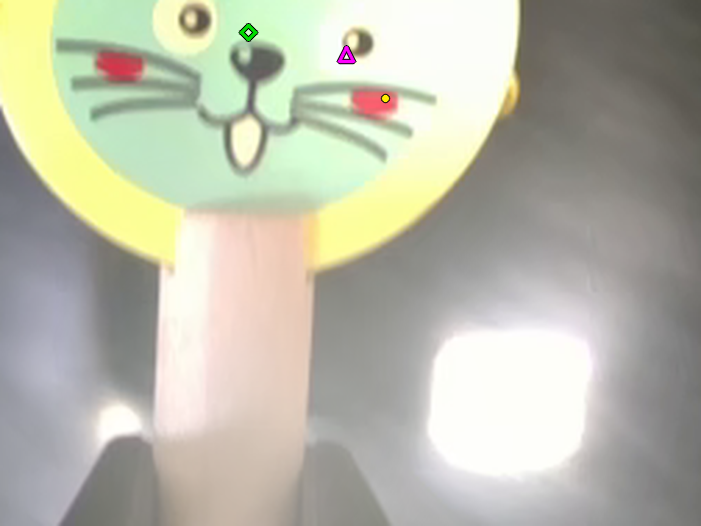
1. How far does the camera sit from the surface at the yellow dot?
8.0 centimeters
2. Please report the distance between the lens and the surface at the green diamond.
7.6 centimeters
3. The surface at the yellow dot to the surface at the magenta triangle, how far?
0.5 centimeters
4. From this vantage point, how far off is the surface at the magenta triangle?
7.8 centimeters
